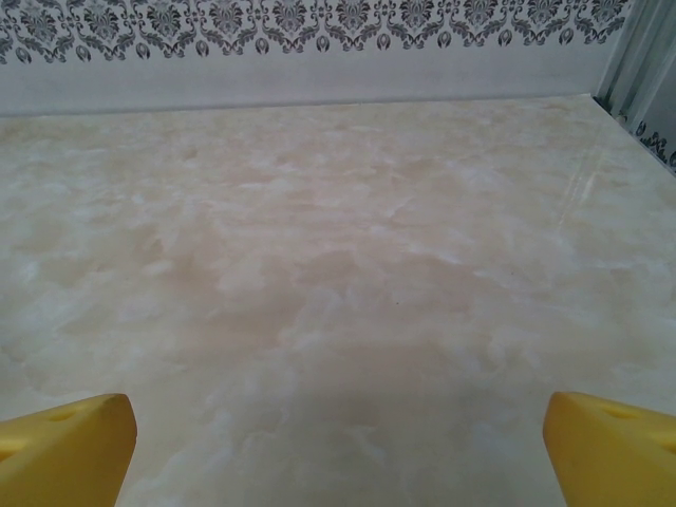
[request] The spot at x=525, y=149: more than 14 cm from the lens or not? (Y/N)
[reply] Y
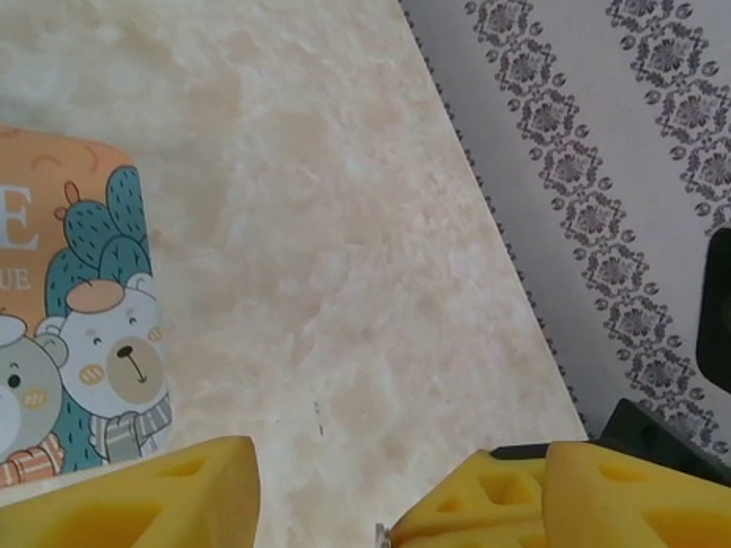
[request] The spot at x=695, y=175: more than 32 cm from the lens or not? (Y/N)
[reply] Y
